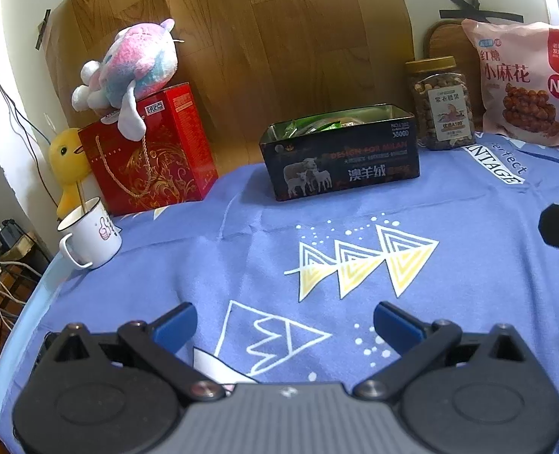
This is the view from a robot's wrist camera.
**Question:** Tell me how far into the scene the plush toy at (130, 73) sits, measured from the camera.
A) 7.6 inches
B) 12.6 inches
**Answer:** B

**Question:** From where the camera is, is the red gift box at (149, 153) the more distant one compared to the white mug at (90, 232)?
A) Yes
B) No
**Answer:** A

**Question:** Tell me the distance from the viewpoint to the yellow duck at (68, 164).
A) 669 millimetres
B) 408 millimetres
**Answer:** B

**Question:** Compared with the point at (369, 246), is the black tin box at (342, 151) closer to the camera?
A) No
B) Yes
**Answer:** A

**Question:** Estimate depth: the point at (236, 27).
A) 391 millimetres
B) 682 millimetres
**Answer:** A

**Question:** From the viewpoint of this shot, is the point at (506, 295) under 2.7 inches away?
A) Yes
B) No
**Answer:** B

